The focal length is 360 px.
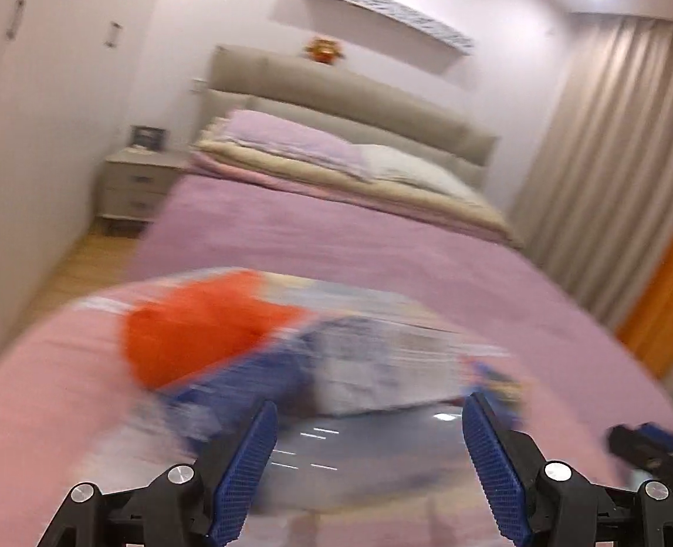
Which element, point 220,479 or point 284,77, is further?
point 284,77

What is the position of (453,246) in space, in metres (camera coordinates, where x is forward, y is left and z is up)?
(1.511, -0.503, 0.125)

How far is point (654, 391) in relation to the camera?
867 millimetres

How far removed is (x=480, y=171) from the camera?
2350 millimetres

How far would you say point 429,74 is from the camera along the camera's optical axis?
2139 mm

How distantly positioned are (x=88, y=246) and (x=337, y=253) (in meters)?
1.516

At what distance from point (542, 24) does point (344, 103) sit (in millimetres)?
1807

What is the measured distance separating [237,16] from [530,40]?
2084 millimetres

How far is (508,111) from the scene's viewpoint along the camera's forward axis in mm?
2341

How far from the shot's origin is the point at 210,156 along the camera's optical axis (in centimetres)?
140.5

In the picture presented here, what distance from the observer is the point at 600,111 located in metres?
1.830

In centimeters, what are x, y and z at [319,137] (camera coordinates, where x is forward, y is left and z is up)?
(168.3, 9.3, 66.5)

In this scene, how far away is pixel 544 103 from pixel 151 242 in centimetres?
289.9

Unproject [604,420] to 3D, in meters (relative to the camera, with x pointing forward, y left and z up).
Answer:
(0.657, -0.657, -0.350)

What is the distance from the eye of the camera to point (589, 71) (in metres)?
1.912

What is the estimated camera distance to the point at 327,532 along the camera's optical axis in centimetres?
17.5

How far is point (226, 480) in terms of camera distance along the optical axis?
7.2 centimetres

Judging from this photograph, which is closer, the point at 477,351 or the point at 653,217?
the point at 477,351

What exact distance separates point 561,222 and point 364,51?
1746 millimetres

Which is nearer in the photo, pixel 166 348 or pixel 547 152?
pixel 166 348

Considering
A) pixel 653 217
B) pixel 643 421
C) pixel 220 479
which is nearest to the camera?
pixel 220 479

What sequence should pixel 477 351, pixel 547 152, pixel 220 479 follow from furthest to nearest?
pixel 547 152, pixel 477 351, pixel 220 479

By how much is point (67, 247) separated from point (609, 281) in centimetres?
303.8
